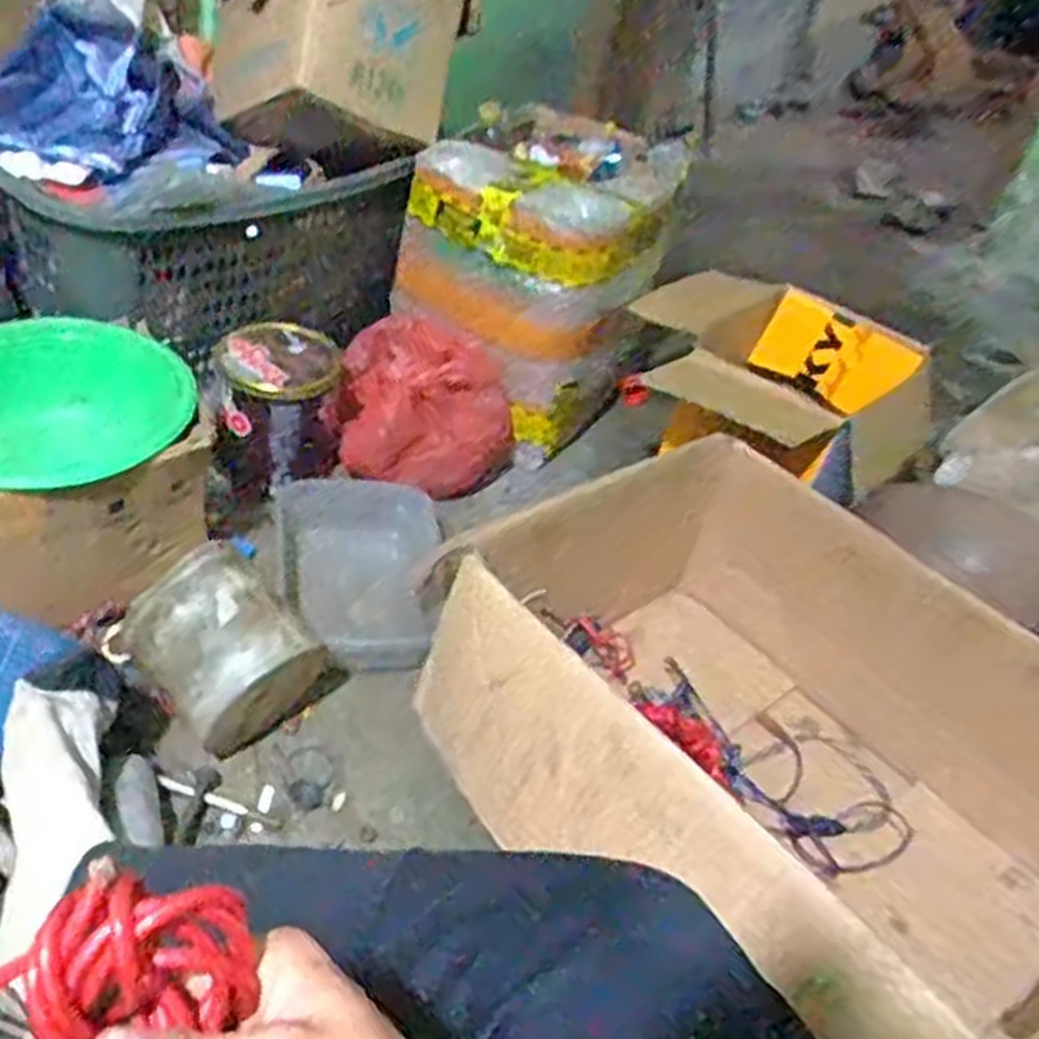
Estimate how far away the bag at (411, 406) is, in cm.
125.9
